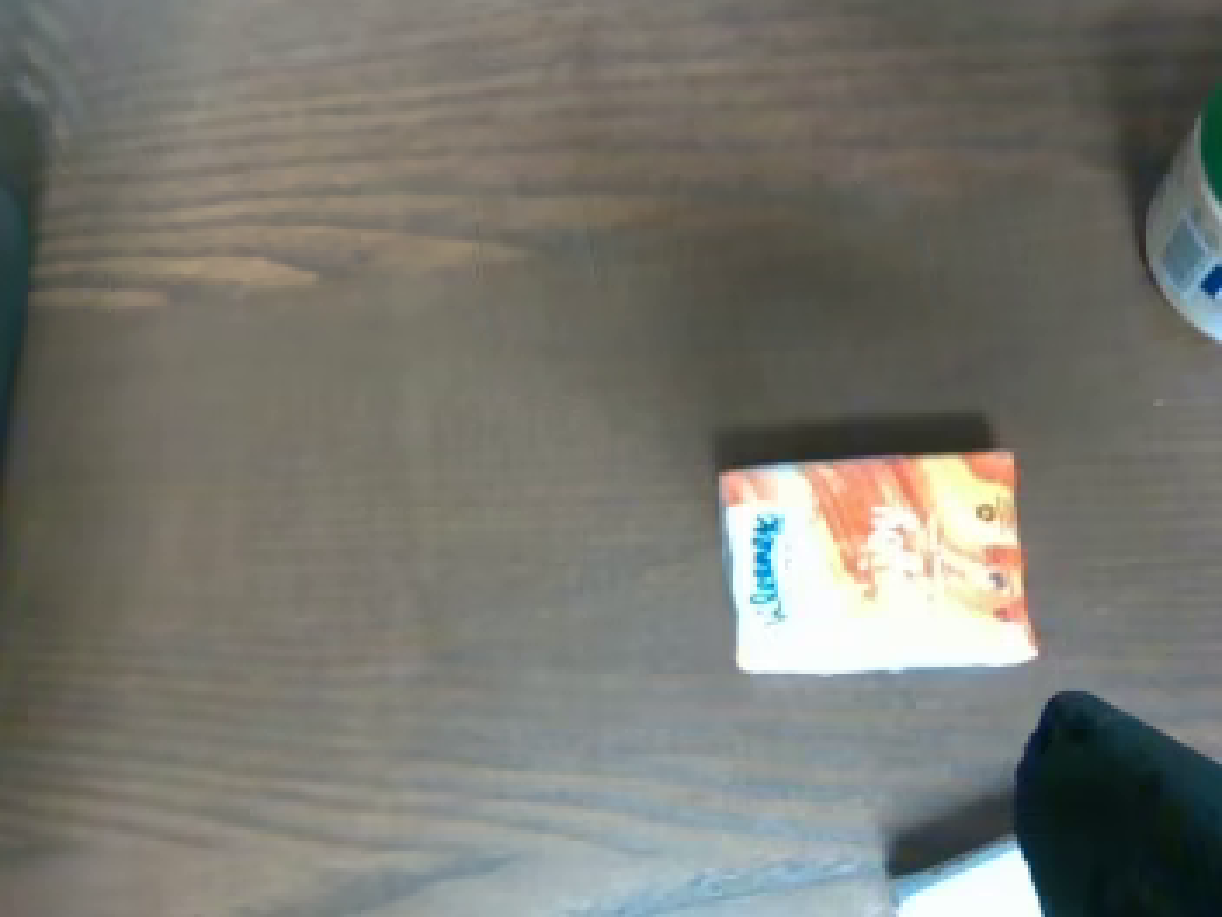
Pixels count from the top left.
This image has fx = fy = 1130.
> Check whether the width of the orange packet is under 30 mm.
no
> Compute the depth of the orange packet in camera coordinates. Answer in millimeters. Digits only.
279
